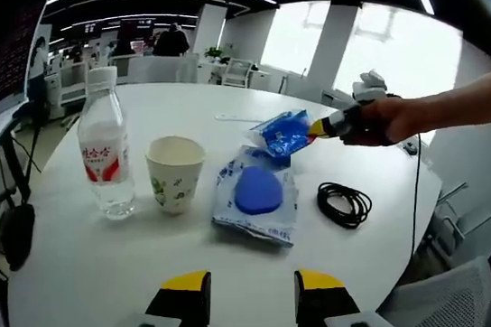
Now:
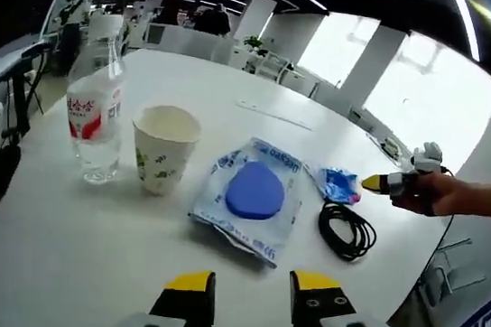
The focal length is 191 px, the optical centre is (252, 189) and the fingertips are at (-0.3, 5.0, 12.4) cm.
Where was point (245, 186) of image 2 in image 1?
[249, 188]
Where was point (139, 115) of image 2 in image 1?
[148, 150]
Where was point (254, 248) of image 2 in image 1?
[271, 235]
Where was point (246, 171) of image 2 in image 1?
[245, 175]
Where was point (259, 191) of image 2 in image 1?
[261, 190]
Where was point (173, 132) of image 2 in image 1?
[183, 157]
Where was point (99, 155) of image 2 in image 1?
[121, 192]
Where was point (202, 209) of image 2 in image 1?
[220, 214]
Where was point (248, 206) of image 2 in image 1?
[256, 204]
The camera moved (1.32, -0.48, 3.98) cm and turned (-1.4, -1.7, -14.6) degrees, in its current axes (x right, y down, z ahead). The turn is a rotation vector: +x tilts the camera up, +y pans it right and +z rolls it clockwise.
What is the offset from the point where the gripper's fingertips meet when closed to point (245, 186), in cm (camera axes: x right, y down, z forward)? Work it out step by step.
Same point in image 1: (249, 188)
Lens distortion: too large to triangulate
Depth by eye ~ 25.2 cm
Right of the camera = (x - centre x) * depth / focal length = (245 - 252) * 25.2 / 191 = -0.9 cm
Down from the camera = (y - centre y) * depth / focal length = (186 - 189) * 25.2 / 191 = -0.4 cm
From the fingertips = (right, down, depth) - fingertips = (-0.9, -0.4, 25.2) - (-0.3, 5.0, 12.4) = (-0.6, -5.4, 12.8) cm
If I closed now, would that point be between the fingertips? no
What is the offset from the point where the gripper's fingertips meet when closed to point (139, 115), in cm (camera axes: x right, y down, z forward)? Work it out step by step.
Same point in image 1: (148, 150)
Lens distortion: too large to triangulate
Depth by eye ~ 15.3 cm
Right of the camera ~ -11.1 cm
Down from the camera ~ -7.2 cm
From the fingertips = (right, down, depth) - fingertips = (-11.1, -7.2, 15.3) - (-0.3, 5.0, 12.4) = (-10.8, -12.2, 2.9) cm
If I closed now, would that point be between the fingertips? no
